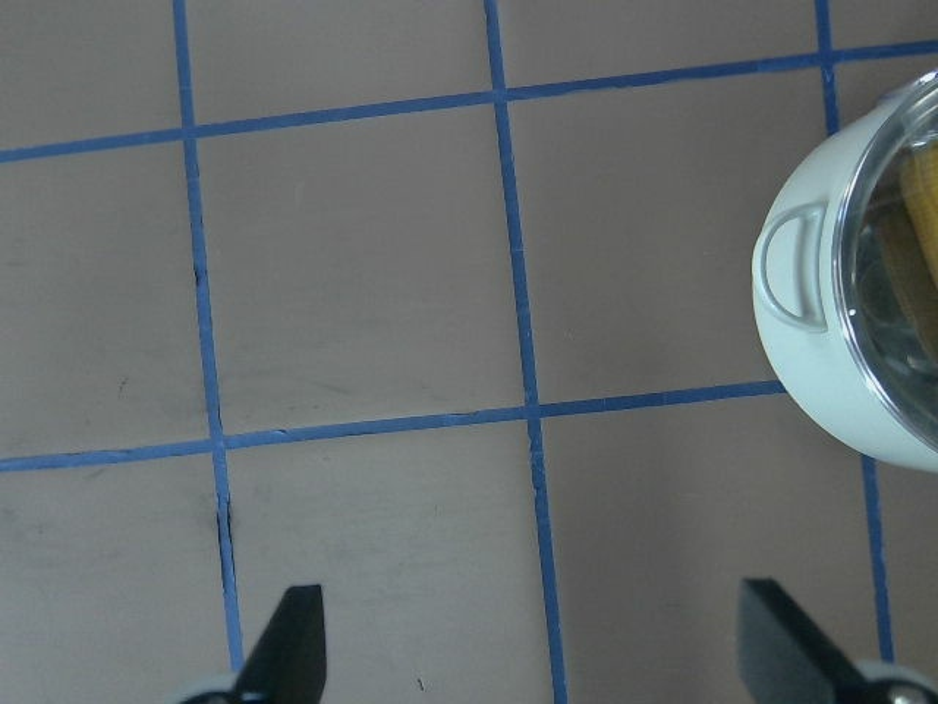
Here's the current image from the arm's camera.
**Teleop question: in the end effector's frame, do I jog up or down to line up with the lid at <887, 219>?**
up

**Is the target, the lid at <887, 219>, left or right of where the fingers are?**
right

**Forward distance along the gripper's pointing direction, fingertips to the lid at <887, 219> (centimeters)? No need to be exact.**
29 centimeters

